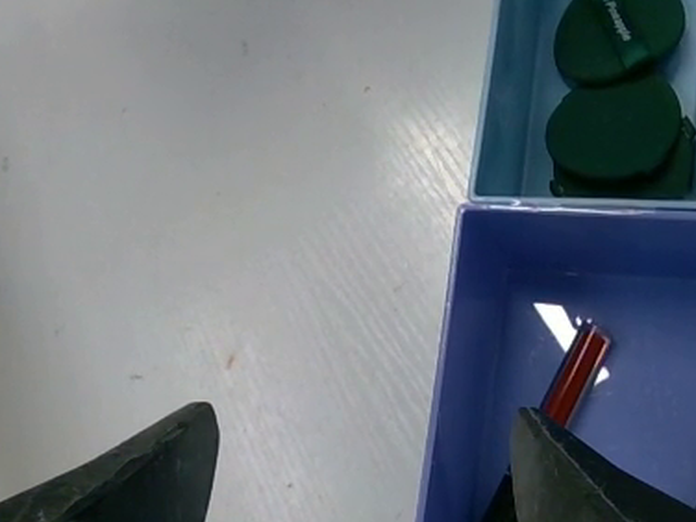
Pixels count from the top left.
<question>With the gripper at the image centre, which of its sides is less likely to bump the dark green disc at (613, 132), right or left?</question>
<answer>left</answer>
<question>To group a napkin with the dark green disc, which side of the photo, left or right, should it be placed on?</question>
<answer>right</answer>
